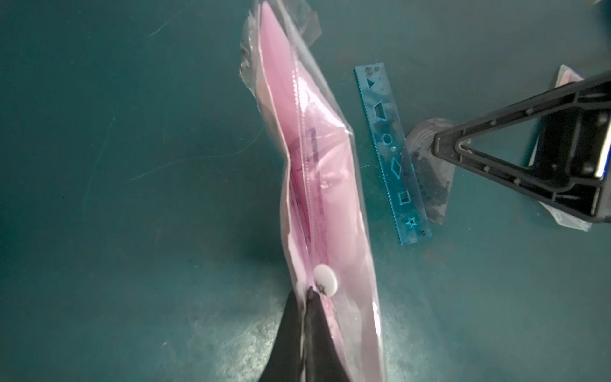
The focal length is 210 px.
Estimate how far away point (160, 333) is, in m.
0.143
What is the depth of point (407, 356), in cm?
17.2
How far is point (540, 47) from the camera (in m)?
0.252
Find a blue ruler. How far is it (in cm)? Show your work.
Location: (412, 224)
Opposite edges: (369, 64), (416, 241)
Size in the image = √((416 - 369)² + (241 - 64)²) = 183 px
True size ≈ 15.8 cm
Depth = focal length × true size / size in the image = 210 × 15.8 / 183 = 18.1 cm
